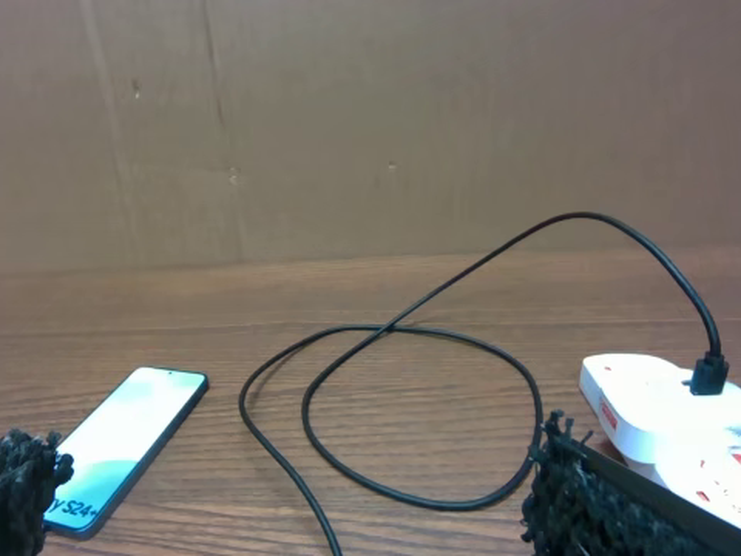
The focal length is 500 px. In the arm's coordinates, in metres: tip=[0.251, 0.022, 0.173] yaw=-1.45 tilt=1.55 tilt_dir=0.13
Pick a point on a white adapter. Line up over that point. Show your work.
White adapter: at (681, 434)
Spot straight below the gripper: below the image
Gap right in the image ≈ 0.189 m
Gap up in the image ≈ 0.132 m
Image right, in the arm's axes = (cos(yaw), sin(yaw)) = (cos(-1.45), sin(-1.45)) = (0.121, -0.993)
Image up, in the arm's axes = (-sin(yaw), cos(yaw)) = (0.993, 0.121)
Move = gap right × image right + gap up × image up = 0.189 × (0.121, -0.993) + 0.132 × (0.993, 0.121) = (0.154, -0.172) m
Target = tip + move = (0.251, 0.022) + (0.154, -0.172) = (0.405, -0.150) m
Distance to move = √(0.154² + (-0.172)²) = 0.231 m
Lined up already (within 0.02 m)? 0.231 ≥ 0.02, so no
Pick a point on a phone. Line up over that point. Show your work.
Phone: at (115, 442)
Spot straight below the gripper: below the image
Gap right in the image ≈ -0.157 m
Gap up in the image ≈ 0.204 m
Image right, in the arm's axes = (cos(yaw), sin(yaw)) = (cos(-1.45), sin(-1.45)) = (0.121, -0.993)
Image up, in the arm's axes = (-sin(yaw), cos(yaw)) = (0.993, 0.121)
Move = gap right × image right + gap up × image up = -0.157 × (0.121, -0.993) + 0.204 × (0.993, 0.121) = (0.184, 0.181) m
Target = tip + move = (0.251, 0.022) + (0.184, 0.181) = (0.435, 0.203) m
Distance to move = √(0.184² + 0.181²) = 0.258 m
Lined up already (within 0.02 m)? 0.258 ≥ 0.02, so no
